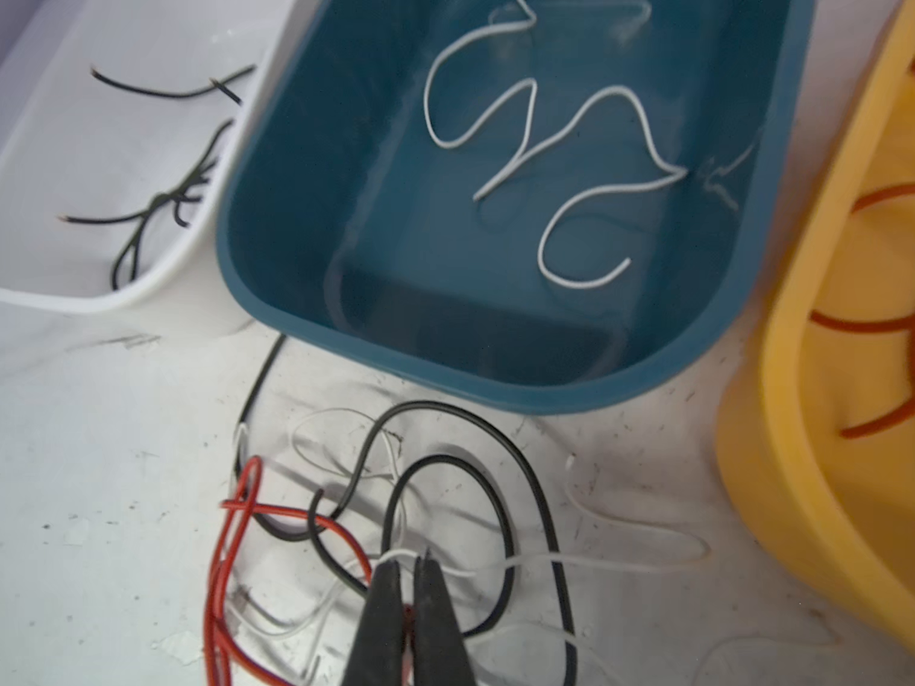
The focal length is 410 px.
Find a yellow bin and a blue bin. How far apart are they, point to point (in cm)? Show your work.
Yellow bin: at (866, 513), depth ≈ 11.8 cm
Blue bin: at (364, 257), depth ≈ 19.9 cm
Difference across the image ≈ 17.7 cm
Depth difference = 19.9 − 11.8 = 8.1 cm
Straight-line distance = √(difference across the image² + depth difference²) = √(17.7² + 8.1²) = 19.5 cm
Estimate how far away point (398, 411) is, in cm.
15.8
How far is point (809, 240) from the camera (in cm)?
8.7
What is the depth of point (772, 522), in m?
0.100
